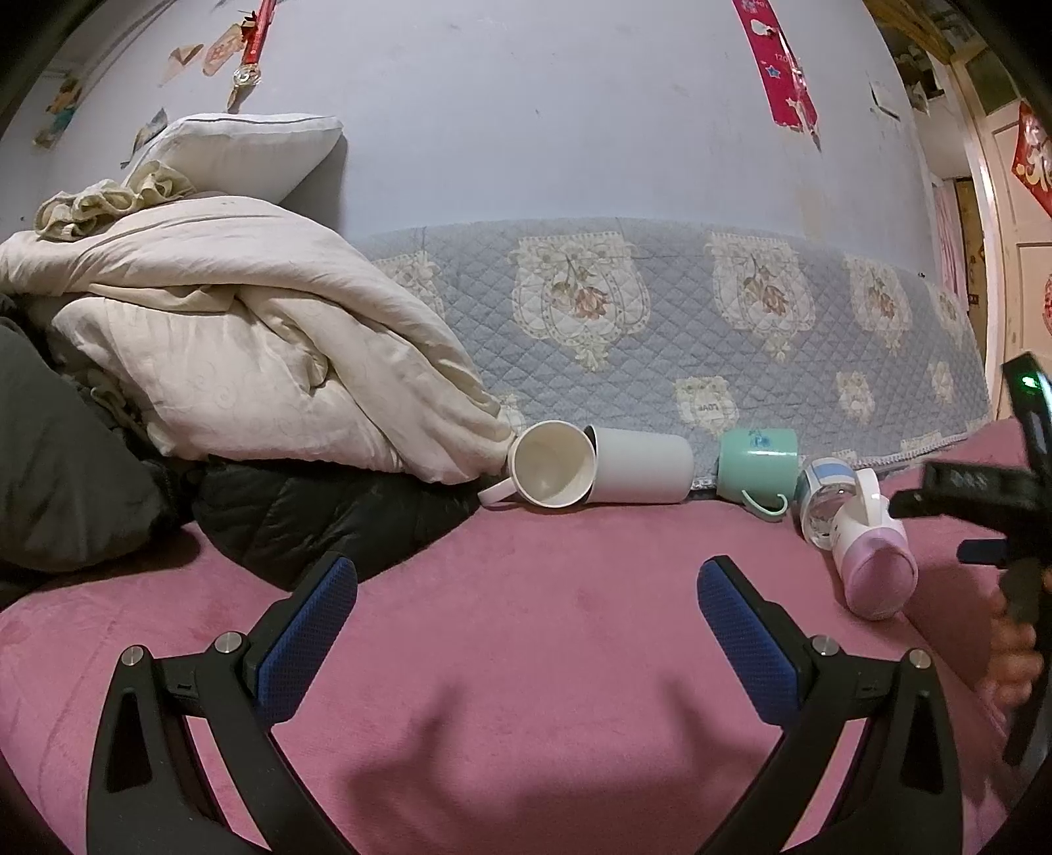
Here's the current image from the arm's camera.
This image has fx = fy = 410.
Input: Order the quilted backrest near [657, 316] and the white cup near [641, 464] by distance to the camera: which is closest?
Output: The white cup.
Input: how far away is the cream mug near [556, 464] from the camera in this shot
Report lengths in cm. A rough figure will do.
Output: Around 39 cm.
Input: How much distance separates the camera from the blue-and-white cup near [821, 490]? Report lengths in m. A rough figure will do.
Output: Around 0.31 m.
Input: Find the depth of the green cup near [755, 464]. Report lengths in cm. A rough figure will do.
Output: Around 37 cm.
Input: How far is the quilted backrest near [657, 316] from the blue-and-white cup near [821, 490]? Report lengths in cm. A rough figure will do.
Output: Around 32 cm.
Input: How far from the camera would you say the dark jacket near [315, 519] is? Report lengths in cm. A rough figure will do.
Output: Around 26 cm.
